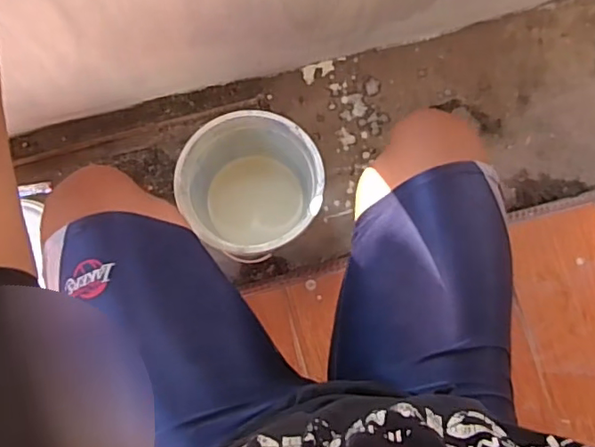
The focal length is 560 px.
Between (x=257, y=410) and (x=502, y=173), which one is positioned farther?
(x=502, y=173)

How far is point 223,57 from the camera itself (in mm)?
966

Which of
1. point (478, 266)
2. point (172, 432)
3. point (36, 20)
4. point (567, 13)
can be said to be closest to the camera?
point (172, 432)

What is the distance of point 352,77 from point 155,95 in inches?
14.88

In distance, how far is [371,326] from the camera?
2.104 feet

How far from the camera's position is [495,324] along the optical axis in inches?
25.06

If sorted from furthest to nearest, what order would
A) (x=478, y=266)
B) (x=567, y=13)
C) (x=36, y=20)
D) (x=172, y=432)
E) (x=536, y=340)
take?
(x=567, y=13) > (x=536, y=340) > (x=36, y=20) > (x=478, y=266) > (x=172, y=432)

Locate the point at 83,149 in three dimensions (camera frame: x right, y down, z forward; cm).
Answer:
(-39.2, -13.6, 102.5)

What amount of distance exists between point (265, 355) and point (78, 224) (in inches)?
10.60

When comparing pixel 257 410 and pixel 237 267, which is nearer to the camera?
pixel 257 410

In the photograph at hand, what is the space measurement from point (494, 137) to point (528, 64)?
6.49 inches

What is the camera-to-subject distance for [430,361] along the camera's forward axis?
62.0cm

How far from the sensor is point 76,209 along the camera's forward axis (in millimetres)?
660

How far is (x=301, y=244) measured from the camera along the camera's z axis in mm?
1038

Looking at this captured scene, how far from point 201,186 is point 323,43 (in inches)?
13.52

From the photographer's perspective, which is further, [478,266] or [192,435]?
[478,266]

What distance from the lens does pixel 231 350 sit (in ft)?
2.165

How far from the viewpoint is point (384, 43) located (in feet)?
3.513

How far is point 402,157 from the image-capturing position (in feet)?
2.273

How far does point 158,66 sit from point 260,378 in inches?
22.03

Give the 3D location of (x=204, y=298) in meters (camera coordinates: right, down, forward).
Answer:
(-0.112, 0.090, 0.672)

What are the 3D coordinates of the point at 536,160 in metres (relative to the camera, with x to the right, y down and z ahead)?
(0.452, -0.119, 1.060)

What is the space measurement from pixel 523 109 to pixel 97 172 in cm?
80.0
